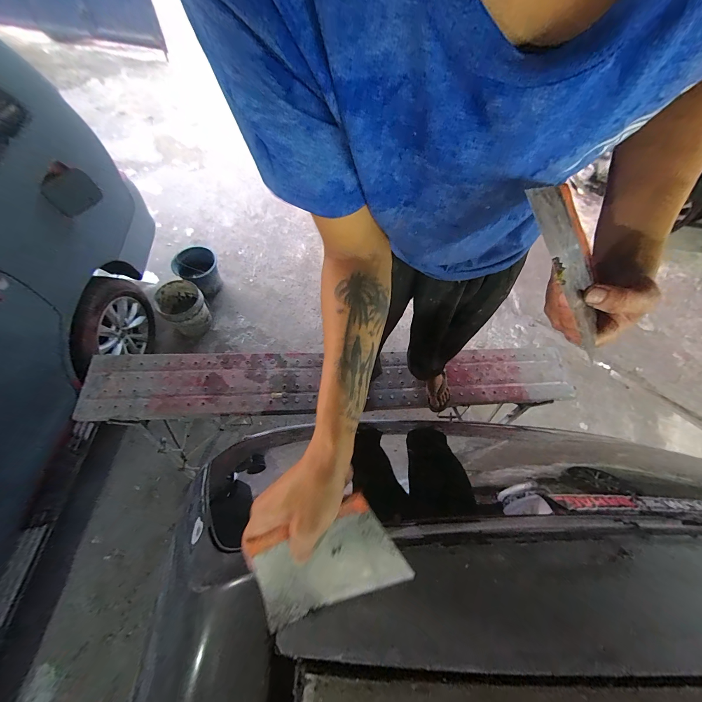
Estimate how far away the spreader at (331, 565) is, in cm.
28.8
